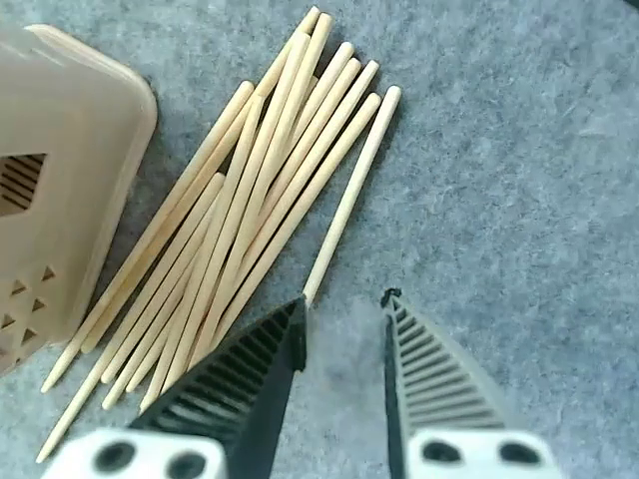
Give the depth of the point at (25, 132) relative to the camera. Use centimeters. 13 centimeters
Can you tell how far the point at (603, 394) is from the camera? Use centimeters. 19 centimeters
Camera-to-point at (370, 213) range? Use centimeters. 19 centimeters
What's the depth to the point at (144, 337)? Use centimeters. 22 centimeters
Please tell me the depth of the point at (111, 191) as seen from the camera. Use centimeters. 20 centimeters
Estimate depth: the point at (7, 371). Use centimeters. 19 centimeters
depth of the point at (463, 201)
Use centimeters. 19 centimeters
